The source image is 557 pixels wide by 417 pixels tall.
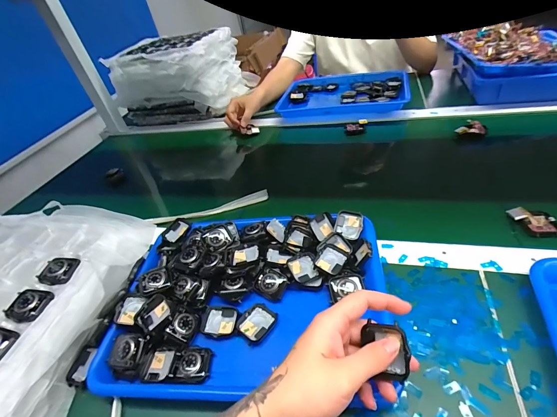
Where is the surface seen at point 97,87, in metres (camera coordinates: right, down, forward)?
(-0.493, -0.330, 0.815)

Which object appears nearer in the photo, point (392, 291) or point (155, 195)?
point (392, 291)

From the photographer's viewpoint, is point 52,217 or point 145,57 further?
point 145,57

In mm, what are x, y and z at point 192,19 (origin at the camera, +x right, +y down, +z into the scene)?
(-559, -1231, 1942)

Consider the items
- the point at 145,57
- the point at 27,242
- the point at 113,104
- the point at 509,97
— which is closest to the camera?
the point at 27,242

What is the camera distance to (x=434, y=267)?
1.268ft

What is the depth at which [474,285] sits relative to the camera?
358mm

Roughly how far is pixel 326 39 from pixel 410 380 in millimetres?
972

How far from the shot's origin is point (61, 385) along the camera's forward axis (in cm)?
34.5

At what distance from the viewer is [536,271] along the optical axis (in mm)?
329

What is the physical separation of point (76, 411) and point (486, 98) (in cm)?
89.3

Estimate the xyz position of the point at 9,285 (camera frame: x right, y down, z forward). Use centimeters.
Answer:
(-35.7, 10.3, 39.8)

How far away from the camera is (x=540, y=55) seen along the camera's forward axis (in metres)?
0.62

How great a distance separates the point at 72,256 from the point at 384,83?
79.6 cm

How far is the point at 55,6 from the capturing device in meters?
0.69

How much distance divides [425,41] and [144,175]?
0.93m

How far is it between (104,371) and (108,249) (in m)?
0.15

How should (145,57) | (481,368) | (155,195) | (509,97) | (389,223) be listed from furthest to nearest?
(389,223), (155,195), (145,57), (509,97), (481,368)

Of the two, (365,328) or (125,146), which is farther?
(125,146)

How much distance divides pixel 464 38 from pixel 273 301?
806mm

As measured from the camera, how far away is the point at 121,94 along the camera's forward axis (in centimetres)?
85.0

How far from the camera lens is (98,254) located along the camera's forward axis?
39.6 cm

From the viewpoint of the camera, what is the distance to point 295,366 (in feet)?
0.74
